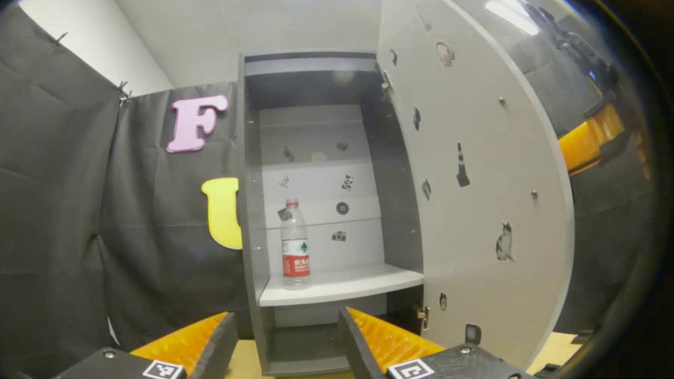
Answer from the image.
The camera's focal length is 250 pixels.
Q1. Find the real distance, not the image one, between the spot at pixel column 128, row 233 and the spot at pixel column 240, row 171. Give it in mm.
A1. Roughly 747 millimetres

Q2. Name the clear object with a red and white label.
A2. A plastic bottle

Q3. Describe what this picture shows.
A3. A robot gripper with orange fingertips faces an open cabinet holding a plastic bottle on a shelf, with a pink and a yellow letter on the black backdrop to its left.

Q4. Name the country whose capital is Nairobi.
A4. Nairobi is the capital of Kenya.

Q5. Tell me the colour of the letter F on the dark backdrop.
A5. The letter F is pink.

